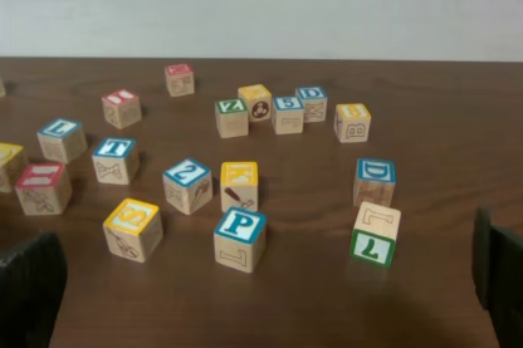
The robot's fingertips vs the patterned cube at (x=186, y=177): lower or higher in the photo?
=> Lower
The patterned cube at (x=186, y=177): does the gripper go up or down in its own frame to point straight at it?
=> Down
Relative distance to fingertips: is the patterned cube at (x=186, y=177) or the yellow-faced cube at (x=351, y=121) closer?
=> Nearer: the patterned cube
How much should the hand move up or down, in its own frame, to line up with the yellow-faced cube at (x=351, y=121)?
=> 107 mm down
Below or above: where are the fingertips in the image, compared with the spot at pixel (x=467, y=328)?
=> Above
